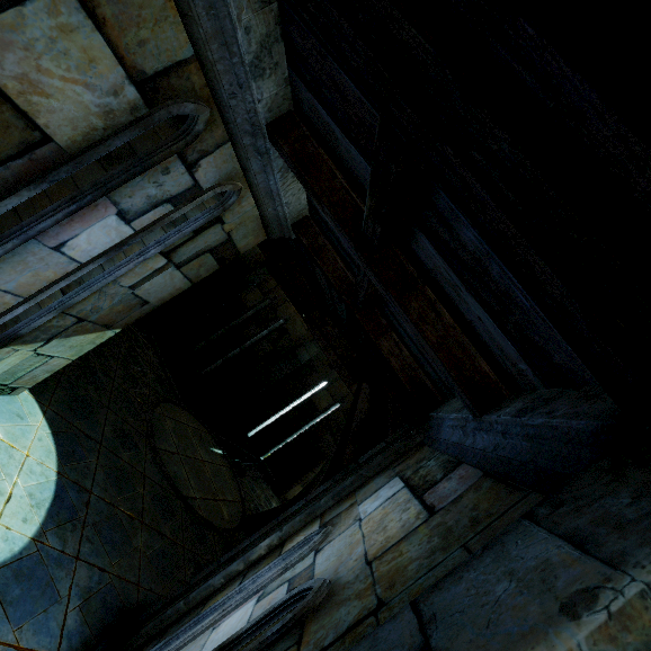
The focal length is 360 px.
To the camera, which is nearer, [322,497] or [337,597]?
[337,597]

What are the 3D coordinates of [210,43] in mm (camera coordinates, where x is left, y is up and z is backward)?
(749, 1833, -2437)

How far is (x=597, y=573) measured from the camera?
74cm

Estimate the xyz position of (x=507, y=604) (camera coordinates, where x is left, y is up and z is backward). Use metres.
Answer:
(-0.43, -0.66, -0.81)

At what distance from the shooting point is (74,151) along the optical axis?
8.34 ft

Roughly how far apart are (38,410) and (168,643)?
3497mm

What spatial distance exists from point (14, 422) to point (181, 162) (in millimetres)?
3774

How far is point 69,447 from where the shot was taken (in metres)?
4.88

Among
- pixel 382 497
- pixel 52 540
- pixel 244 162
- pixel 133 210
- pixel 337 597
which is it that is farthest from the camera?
pixel 52 540

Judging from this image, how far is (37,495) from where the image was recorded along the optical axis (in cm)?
400

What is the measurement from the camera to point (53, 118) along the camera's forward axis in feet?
7.56

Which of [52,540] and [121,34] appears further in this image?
[52,540]

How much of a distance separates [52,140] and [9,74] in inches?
16.5

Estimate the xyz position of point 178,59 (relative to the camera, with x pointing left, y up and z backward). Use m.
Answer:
(0.96, 1.73, -2.44)

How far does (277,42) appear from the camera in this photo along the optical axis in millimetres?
2547

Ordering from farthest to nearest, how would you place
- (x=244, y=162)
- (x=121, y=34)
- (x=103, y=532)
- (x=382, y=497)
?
1. (x=103, y=532)
2. (x=244, y=162)
3. (x=382, y=497)
4. (x=121, y=34)

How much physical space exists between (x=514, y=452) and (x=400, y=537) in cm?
80

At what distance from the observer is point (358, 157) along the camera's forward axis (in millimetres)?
2564

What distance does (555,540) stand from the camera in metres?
0.91

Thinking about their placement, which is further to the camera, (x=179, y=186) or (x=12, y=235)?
(x=179, y=186)

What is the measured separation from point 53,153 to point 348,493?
3.82 m

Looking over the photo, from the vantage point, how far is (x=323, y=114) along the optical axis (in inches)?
105

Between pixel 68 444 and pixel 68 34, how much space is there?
4.78 meters
